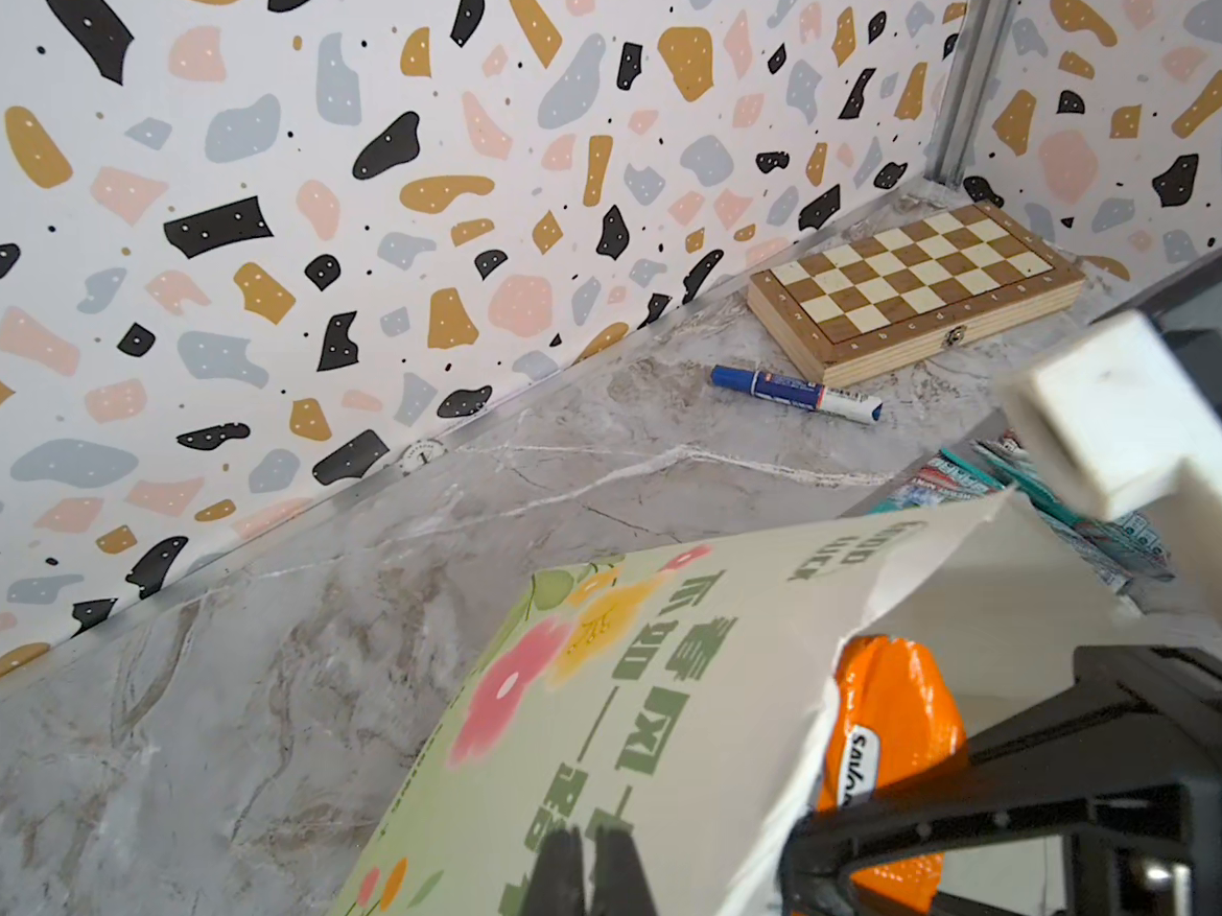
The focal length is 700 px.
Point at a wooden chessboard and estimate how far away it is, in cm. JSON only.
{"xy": [865, 306], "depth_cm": 56.6}
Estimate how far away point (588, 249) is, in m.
0.566
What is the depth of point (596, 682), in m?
0.218
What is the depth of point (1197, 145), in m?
0.577
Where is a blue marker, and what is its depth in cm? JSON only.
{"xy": [768, 384], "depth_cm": 54.5}
